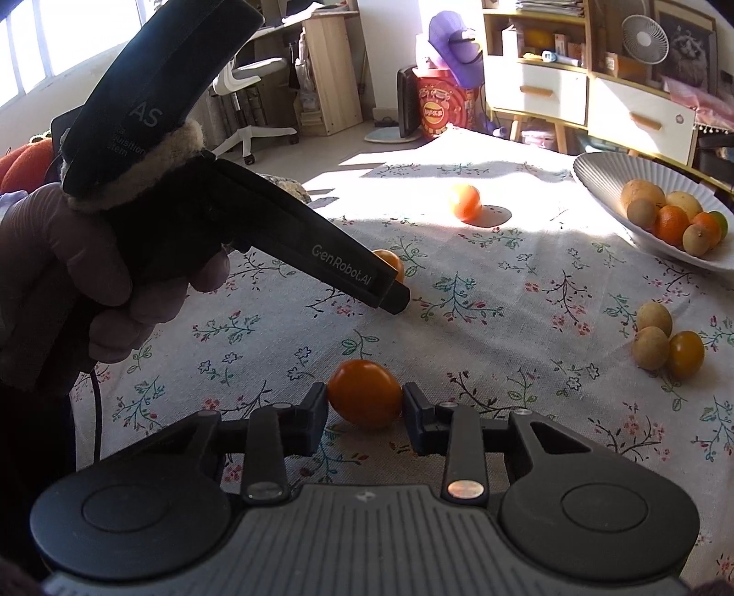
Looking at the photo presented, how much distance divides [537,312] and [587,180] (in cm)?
16.4

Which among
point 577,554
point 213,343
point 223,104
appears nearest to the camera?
point 577,554

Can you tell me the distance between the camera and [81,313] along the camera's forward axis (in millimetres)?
95

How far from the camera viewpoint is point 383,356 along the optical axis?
0.18 m

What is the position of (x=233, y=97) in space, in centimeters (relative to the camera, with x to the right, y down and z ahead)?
(-68.0, -111.7, 143.4)

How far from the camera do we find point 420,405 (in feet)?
0.35

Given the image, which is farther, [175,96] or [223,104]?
[223,104]

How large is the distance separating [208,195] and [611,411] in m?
0.20

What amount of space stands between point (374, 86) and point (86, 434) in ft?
6.17

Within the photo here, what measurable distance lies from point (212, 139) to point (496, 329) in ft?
7.16

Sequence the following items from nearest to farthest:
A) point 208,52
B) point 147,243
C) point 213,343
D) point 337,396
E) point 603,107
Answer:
point 208,52
point 147,243
point 337,396
point 213,343
point 603,107

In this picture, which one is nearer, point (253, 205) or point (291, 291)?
point (253, 205)

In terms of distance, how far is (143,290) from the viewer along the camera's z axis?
4.14 inches

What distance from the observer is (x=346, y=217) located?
285 mm

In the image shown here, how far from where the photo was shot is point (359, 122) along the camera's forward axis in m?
1.69

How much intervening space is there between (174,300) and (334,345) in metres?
0.10

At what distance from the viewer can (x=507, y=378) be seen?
0.533 feet

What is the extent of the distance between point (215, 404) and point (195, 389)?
0.02m

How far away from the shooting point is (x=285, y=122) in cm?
170.6

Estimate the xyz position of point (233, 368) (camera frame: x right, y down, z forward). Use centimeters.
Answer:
(-7.5, 3.3, 18.6)

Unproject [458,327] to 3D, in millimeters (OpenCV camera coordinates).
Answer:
(54, 9, 191)

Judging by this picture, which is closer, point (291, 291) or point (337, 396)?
point (337, 396)

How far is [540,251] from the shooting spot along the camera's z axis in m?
0.22
